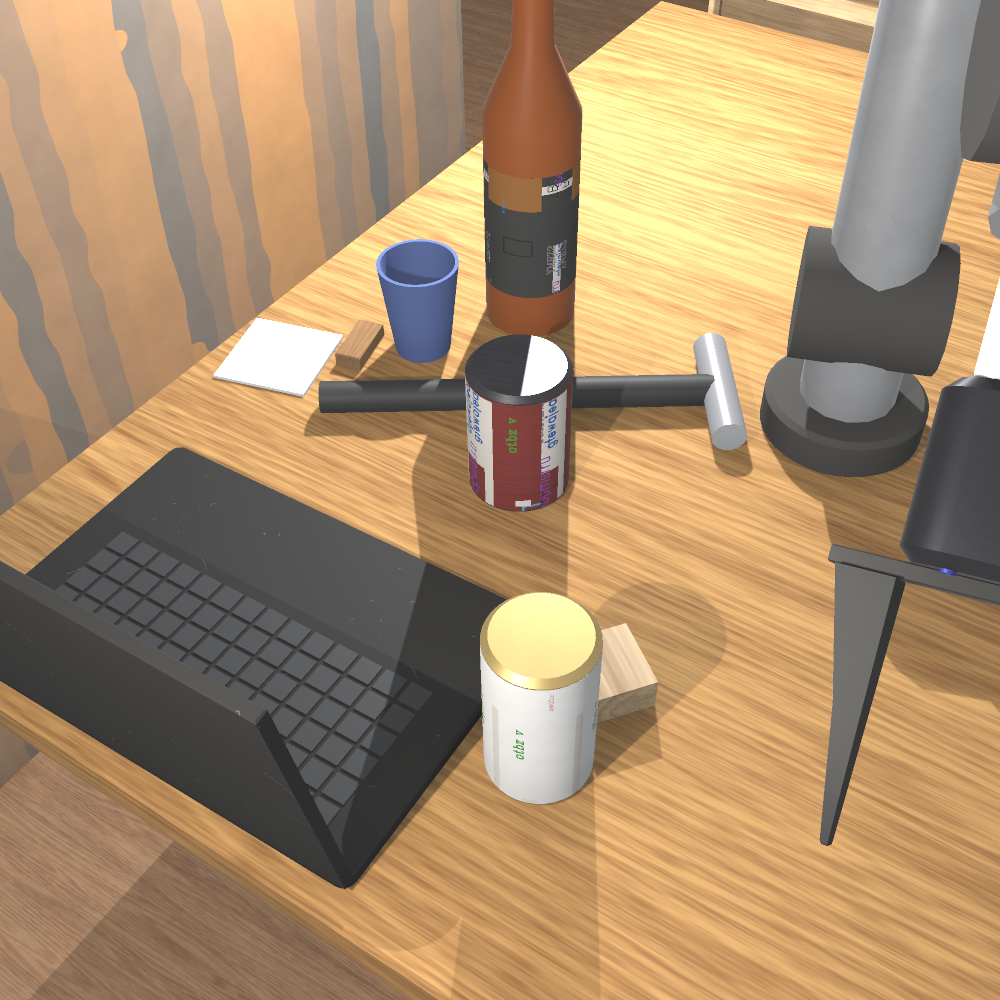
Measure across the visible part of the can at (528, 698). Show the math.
Real size ≈ 6.3 cm
Edges: (482, 698), (598, 698)
Size in the image = 598 - 482 = 116 px
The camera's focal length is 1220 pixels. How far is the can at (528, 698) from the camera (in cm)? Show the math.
Depth = focal length * real size / size in the image = 1220 * 6.3 / 116 = 66.3 cm
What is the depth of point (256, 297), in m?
1.538
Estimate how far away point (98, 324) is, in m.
1.324
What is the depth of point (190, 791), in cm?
70.8
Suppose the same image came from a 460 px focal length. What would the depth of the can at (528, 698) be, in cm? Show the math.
Depth = focal length * real size / size in the image = 460 * 6.3 / 116 = 25.0 cm
